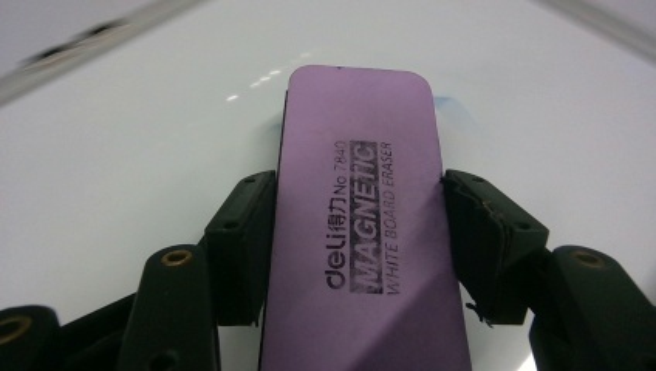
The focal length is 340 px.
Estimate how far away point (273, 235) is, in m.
0.084
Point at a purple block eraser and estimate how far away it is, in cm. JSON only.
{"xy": [365, 305], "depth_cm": 7.7}
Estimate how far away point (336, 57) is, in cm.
16.6
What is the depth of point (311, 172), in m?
0.091
